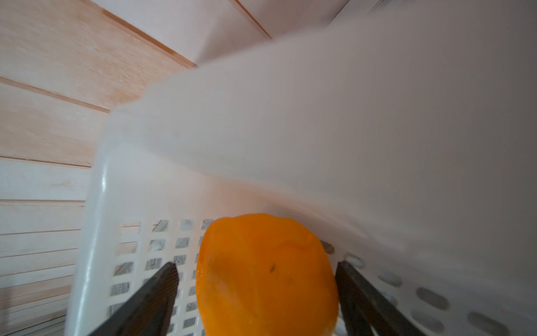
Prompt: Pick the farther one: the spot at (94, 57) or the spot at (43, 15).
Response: spot at (94, 57)

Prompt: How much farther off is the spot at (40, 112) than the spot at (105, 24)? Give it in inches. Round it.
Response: 1

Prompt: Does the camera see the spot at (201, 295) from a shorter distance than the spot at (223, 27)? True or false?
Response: True

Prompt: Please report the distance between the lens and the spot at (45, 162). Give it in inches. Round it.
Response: 7

